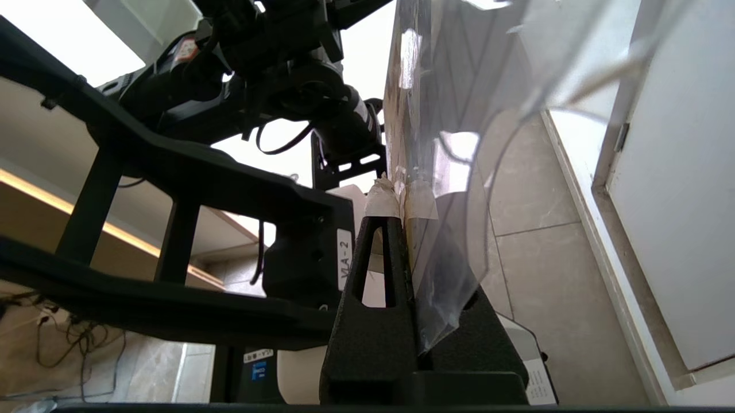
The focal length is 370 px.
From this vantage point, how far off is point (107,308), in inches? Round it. 6
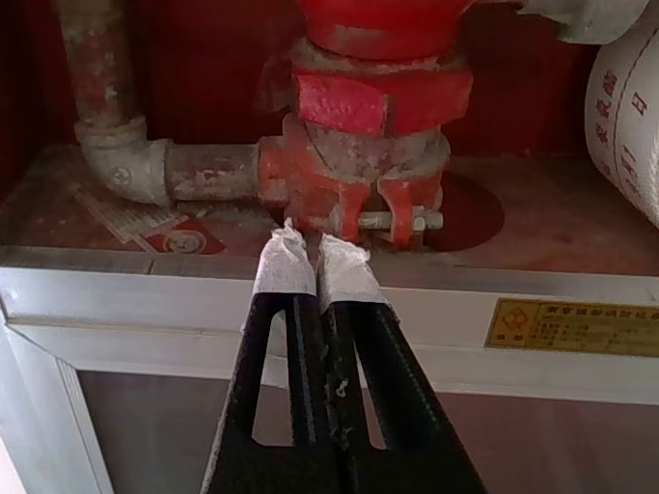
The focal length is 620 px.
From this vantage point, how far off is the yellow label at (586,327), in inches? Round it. 13
